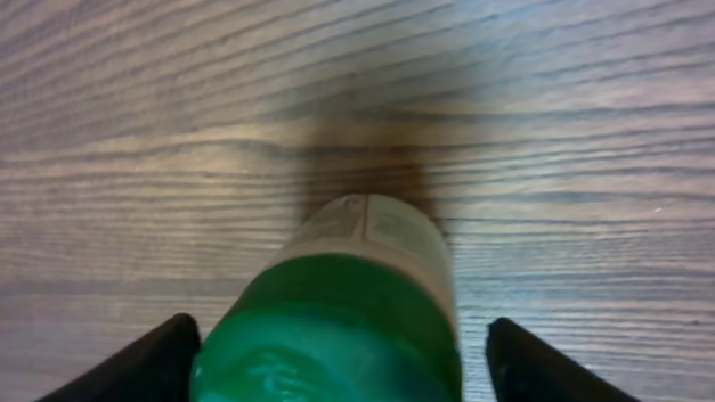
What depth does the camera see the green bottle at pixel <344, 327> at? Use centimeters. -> Roughly 6.9 cm
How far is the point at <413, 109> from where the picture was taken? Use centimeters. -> Roughly 14.2 cm
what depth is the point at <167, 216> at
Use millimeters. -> Roughly 177 mm
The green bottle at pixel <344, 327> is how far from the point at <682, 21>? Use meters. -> Roughly 0.143 m
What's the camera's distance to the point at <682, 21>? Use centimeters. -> Roughly 11.9 cm
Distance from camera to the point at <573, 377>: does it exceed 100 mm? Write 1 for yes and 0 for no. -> 0
